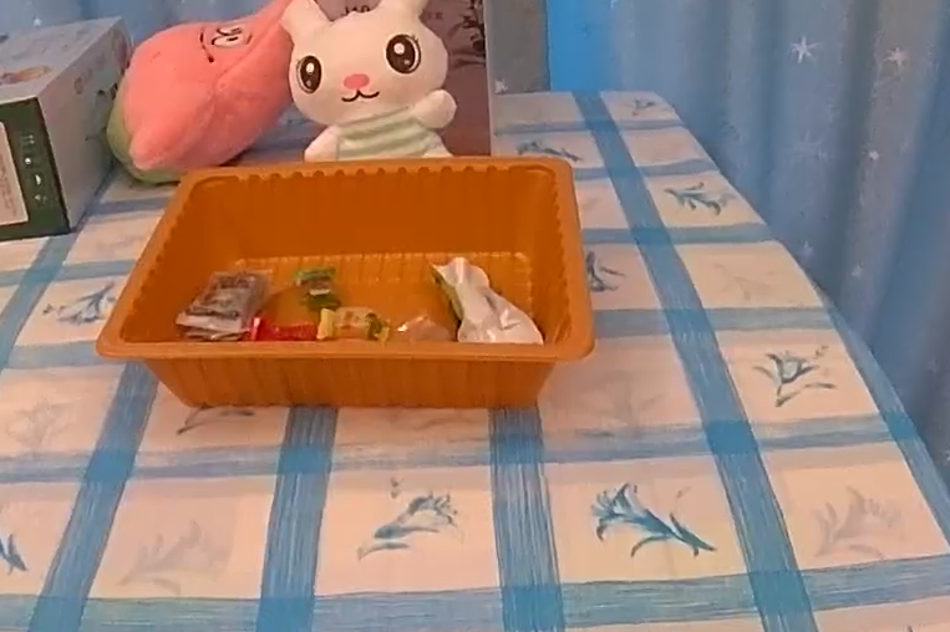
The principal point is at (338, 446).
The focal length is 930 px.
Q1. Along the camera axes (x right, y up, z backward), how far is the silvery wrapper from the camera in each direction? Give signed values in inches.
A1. (3.1, 3.4, -21.5)

